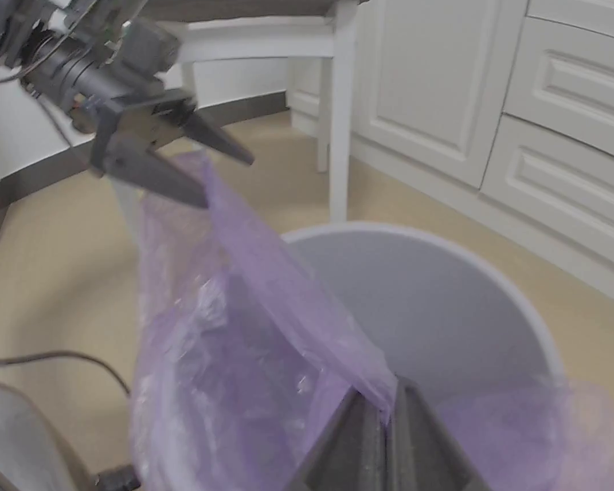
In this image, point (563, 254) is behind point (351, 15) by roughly 164 mm.
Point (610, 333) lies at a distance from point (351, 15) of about 653 mm.
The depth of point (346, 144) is 398 mm.
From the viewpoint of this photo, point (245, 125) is 1163 mm away.
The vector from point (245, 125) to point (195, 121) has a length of 999 mm.
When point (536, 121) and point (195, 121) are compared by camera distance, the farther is point (536, 121).
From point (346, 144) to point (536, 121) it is 353 mm.
